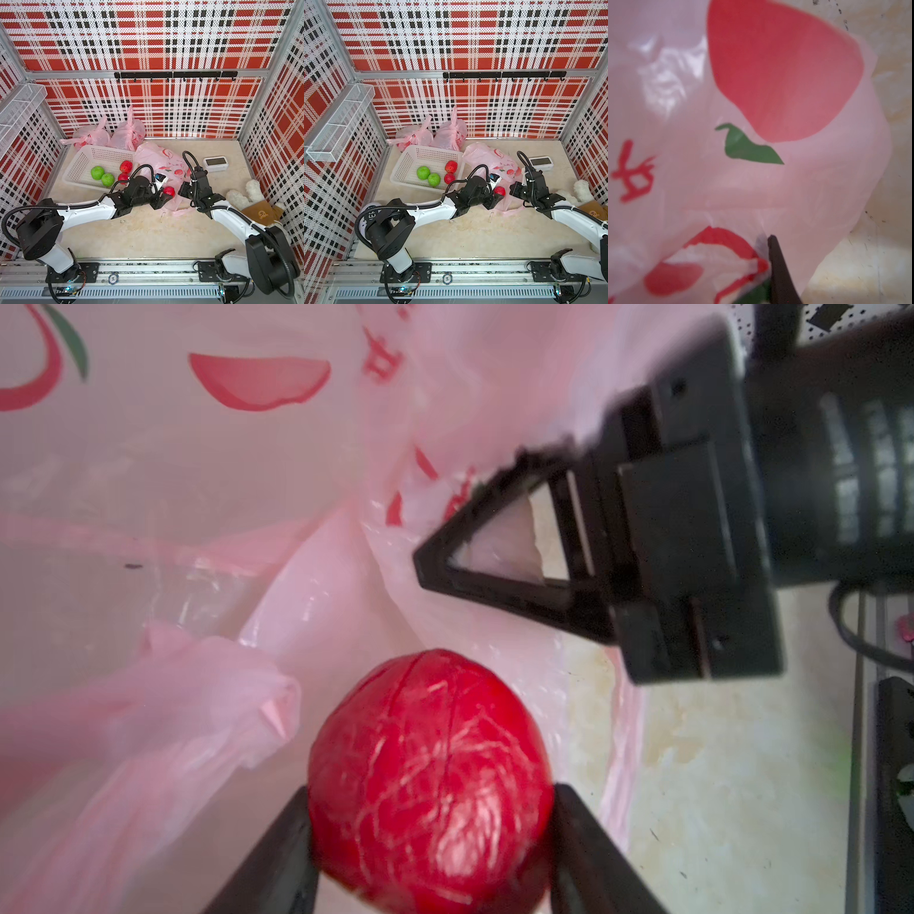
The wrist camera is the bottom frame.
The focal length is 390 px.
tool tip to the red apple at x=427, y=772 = 3 centimetres
